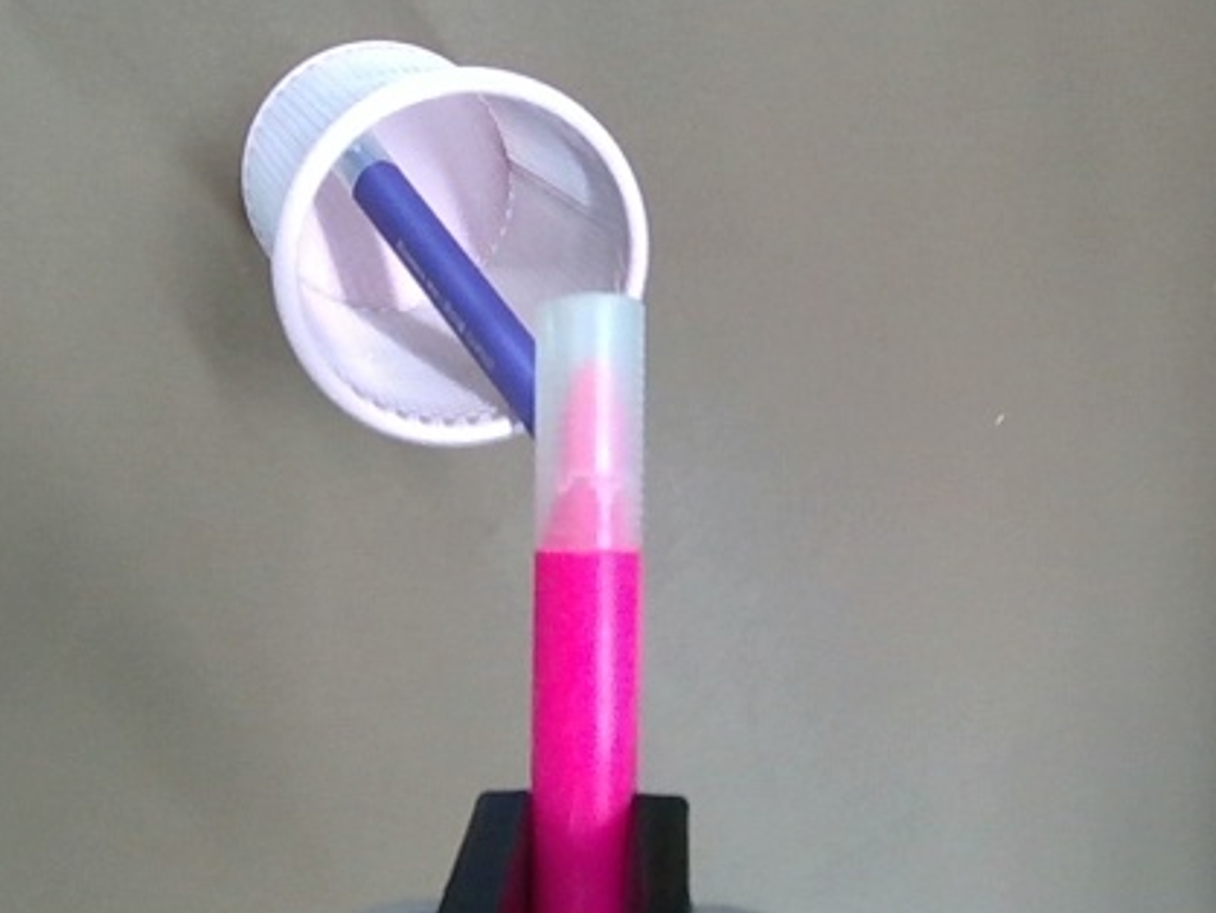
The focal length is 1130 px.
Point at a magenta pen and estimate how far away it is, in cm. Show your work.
Location: (586, 582)
Endpoints: (535, 720), (637, 721)
Size in pixels = √((637 − 535)² + (721 − 720)²) = 102 px
Real size ≈ 1.3 cm
Depth = focal length × real size / size in pixels = 1130 × 1.3 / 102 = 14.4 cm
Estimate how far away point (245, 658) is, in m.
0.390
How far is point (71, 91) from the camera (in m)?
0.300
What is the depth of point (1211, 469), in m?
0.588
